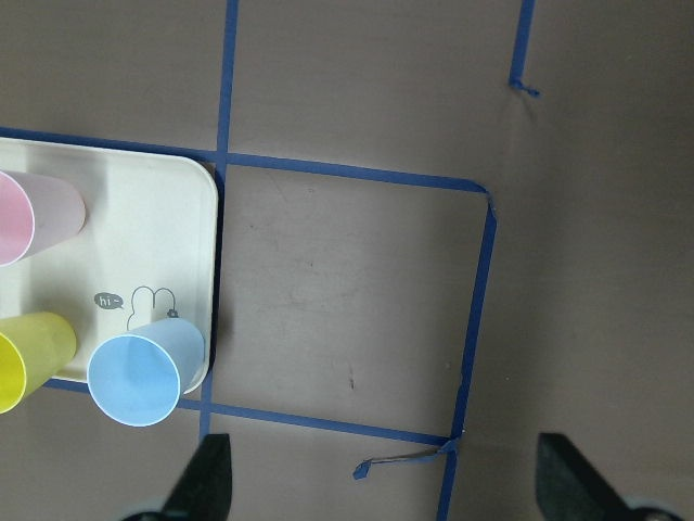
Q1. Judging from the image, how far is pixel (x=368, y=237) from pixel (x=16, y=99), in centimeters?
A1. about 33.8 centimeters

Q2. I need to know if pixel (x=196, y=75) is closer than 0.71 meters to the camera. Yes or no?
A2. yes

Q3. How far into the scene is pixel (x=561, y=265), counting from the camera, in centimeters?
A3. about 43.2 centimeters

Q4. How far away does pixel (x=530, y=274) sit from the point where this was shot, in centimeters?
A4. about 43.6 centimeters

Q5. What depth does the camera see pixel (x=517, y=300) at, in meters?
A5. about 0.441 meters

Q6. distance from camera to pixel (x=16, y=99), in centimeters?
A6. about 44.9 centimeters

